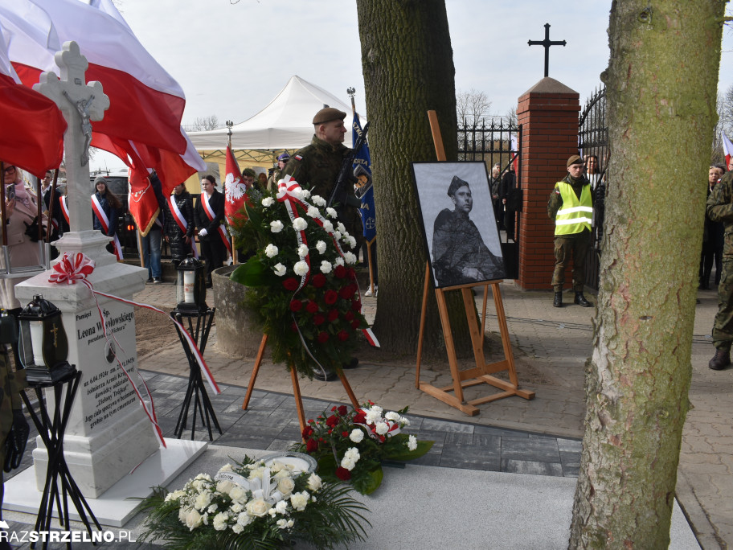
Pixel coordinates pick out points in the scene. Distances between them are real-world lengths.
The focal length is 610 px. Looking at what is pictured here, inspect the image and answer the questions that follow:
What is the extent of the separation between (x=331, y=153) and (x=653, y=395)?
423 centimetres

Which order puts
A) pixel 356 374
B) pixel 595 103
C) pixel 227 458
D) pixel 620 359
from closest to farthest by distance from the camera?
pixel 620 359 < pixel 227 458 < pixel 356 374 < pixel 595 103

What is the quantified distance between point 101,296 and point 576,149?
7533 mm

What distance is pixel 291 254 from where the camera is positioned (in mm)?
4019

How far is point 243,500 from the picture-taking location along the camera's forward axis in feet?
8.94

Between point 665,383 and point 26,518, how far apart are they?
10.4ft

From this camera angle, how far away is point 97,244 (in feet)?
11.6

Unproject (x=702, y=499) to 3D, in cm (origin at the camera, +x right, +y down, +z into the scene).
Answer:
(185, 124, 330)

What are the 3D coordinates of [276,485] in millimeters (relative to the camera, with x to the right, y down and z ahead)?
(-427, 994, 2874)

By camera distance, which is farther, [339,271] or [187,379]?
[187,379]

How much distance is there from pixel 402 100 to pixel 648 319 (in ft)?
13.1

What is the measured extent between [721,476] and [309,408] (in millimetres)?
2799

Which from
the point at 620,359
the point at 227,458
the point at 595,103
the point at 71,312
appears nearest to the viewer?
the point at 620,359

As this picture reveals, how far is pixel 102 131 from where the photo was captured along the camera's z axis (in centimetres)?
521

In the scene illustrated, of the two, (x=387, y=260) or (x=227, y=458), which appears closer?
(x=227, y=458)

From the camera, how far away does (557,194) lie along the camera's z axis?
27.2 ft

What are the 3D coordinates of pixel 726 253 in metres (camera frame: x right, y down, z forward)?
(3.32, -0.20, 5.53)

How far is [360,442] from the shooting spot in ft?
11.7

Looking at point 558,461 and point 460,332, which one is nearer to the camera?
point 558,461

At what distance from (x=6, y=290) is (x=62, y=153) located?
2.35m

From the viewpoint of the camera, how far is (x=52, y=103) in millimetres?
4552

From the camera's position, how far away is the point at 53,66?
5.32 metres

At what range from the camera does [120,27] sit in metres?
5.49
